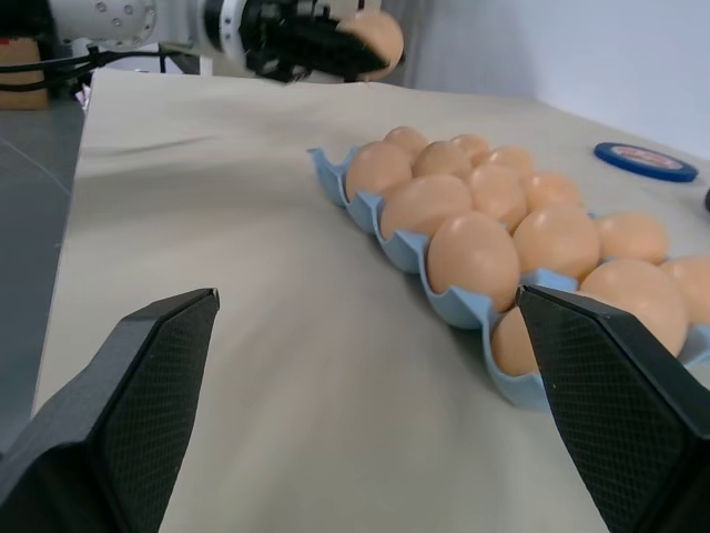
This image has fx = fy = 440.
Prompt: I'd like to know the width of the egg at (472, 255). Use meters. No need to be exact.
Response: 0.04

